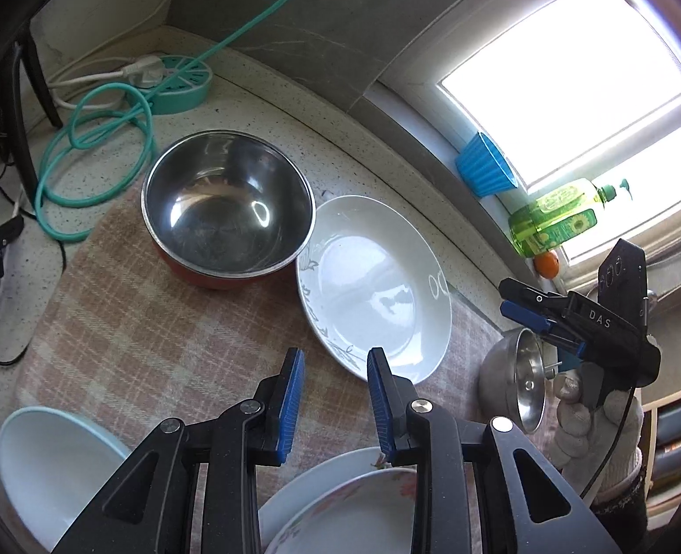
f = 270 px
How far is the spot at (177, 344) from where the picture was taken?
15.0 cm

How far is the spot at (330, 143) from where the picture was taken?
36.4 cm

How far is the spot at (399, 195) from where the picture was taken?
41.2 cm

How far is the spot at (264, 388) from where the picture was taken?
8.9 cm

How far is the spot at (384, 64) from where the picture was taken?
26.0 cm

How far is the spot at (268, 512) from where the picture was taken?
11.6 cm

